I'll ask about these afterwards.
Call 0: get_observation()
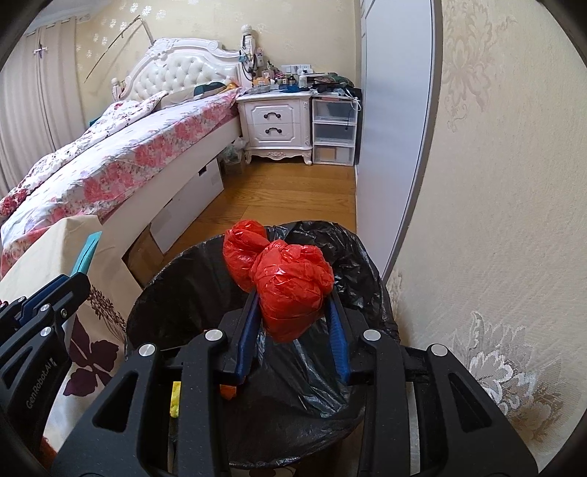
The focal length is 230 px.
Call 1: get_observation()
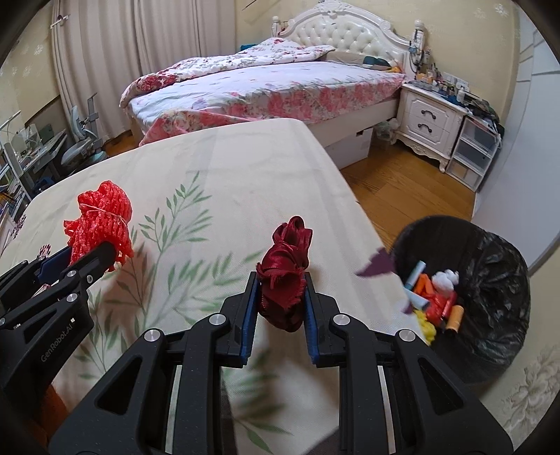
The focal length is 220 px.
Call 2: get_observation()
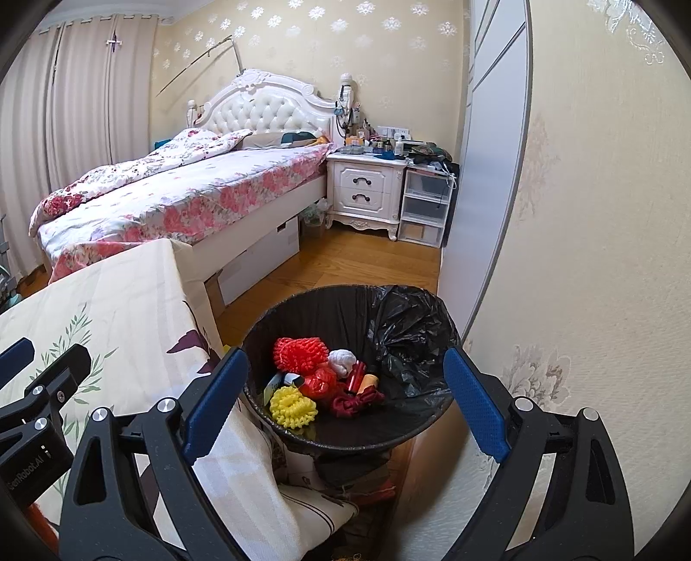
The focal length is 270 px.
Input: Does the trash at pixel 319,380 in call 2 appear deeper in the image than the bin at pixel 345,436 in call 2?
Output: Yes.
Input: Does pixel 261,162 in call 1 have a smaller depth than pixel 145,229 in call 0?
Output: Yes.
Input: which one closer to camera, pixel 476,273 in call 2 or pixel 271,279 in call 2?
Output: pixel 476,273 in call 2
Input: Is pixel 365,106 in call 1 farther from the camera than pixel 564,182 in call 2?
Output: Yes.
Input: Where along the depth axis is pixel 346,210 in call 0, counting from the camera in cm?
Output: 121.4
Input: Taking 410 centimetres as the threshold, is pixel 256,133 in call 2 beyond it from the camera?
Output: No.
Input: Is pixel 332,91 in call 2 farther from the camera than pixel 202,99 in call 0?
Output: Yes.
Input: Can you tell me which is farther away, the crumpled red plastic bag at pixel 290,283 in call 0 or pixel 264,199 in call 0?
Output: pixel 264,199 in call 0
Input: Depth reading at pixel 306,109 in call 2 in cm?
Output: 183.1
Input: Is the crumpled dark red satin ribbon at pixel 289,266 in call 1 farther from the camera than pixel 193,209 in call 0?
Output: No.
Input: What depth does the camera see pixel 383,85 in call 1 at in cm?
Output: 102.6
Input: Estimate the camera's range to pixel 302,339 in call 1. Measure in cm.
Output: 12.0
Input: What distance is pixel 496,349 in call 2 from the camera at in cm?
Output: 27.8
